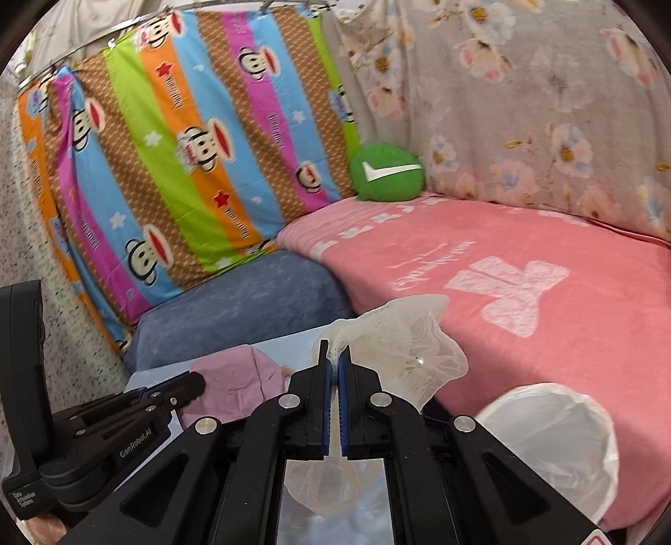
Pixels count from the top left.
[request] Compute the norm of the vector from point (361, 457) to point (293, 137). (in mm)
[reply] ~1153 mm
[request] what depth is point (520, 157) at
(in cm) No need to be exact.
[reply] ~70 cm
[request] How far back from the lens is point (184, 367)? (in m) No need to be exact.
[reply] ~0.54 m
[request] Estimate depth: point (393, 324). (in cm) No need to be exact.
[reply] ~16 cm
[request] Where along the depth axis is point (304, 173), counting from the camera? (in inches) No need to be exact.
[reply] ~43 in
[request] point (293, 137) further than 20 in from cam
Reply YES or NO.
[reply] YES
